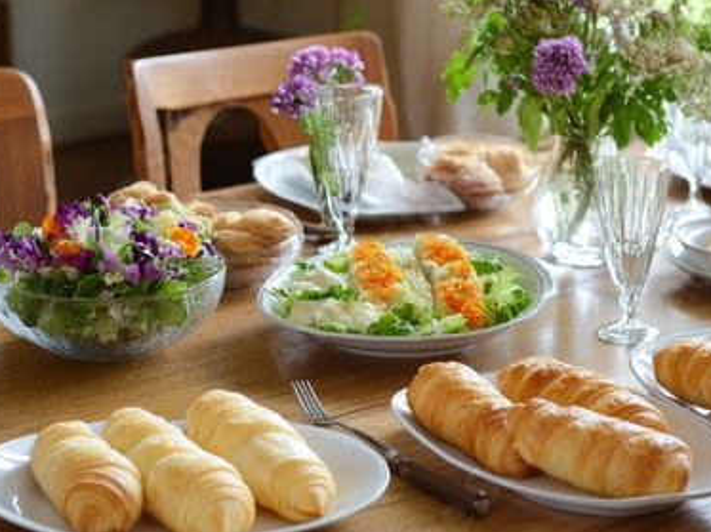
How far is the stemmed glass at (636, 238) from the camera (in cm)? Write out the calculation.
Opposite edges: (632, 154), (632, 344)
Physical size ≈ 16.5 cm
Apparent size = 344 - 154 = 190 px
Focal length ≈ 2030 px
Distance from the camera = focal length · physical size / apparent size = 2030 · 16.5 / 190 = 176.3 cm
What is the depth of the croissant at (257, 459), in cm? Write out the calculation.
Opposite edges: (201, 394), (325, 512)
Physical size ≈ 12.2 cm
Apparent size = √((325 - 201)² + (512 - 394)²) = 171 px
Distance from the camera = focal length · physical size / apparent size = 2030 · 12.2 / 171 = 144.8 cm
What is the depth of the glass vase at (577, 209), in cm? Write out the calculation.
Opposite edges: (578, 141), (565, 265)
Physical size ≈ 12.4 cm
Apparent size = √((578 - 565)² + (265 - 141)²) = 125 px
Distance from the camera = focal length · physical size / apparent size = 2030 · 12.4 / 125 = 201.4 cm
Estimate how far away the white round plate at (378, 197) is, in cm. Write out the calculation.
Opposite edges: (253, 162), (465, 209)
Physical size ≈ 23.4 cm
Apparent size = √((465 - 253)² + (209 - 162)²) = 217 px
Distance from the camera = focal length · physical size / apparent size = 2030 · 23.4 / 217 = 218.9 cm
